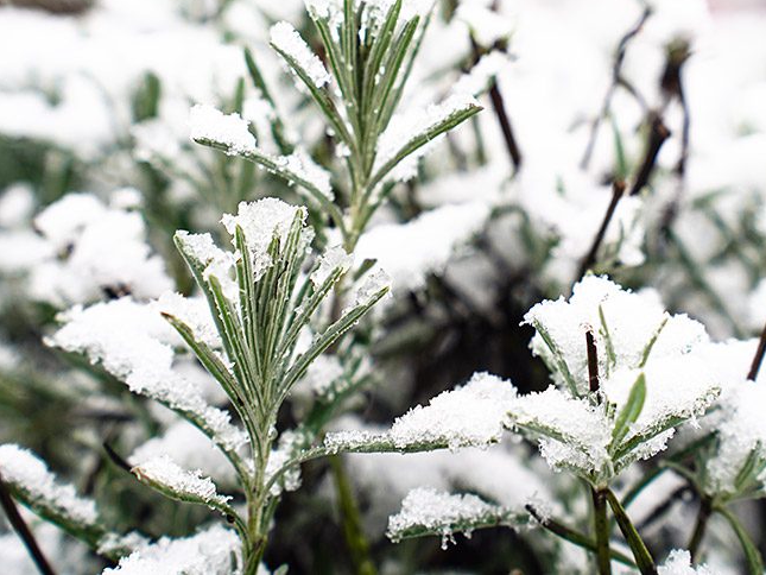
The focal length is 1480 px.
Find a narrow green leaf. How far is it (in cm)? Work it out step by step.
Pixel: (630, 409)
Edges: (614, 444), (645, 374)
Size in the image = sqrt((645 - 614)^2 + (444 - 374)^2) = 77 px
Real size ≈ 1.3 cm
Distance = focal length * real size / size in the image = 1480 * 1.3 / 77 = 25.0 cm
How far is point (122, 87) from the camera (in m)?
0.384
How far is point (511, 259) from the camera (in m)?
0.367
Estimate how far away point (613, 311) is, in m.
0.275
